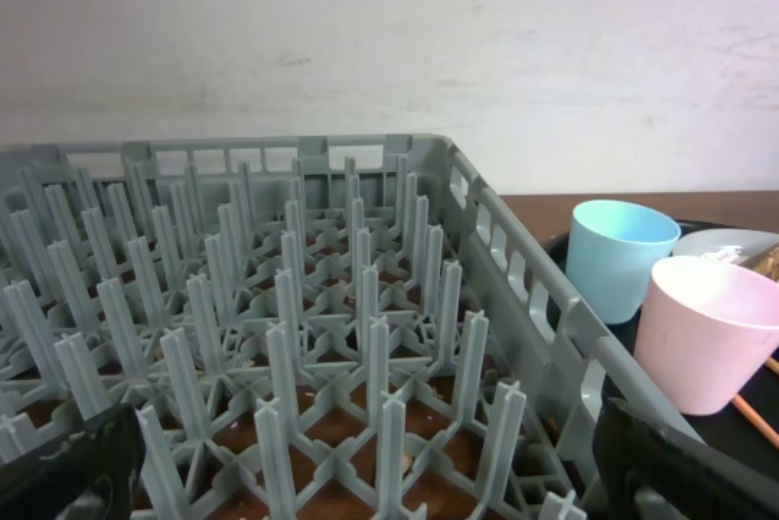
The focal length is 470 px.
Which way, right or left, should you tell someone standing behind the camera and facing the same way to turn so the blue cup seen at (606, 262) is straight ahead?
Right
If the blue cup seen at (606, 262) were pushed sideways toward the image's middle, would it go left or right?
Left
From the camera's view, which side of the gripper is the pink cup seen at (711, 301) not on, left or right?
Left
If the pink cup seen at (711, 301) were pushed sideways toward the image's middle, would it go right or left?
Left
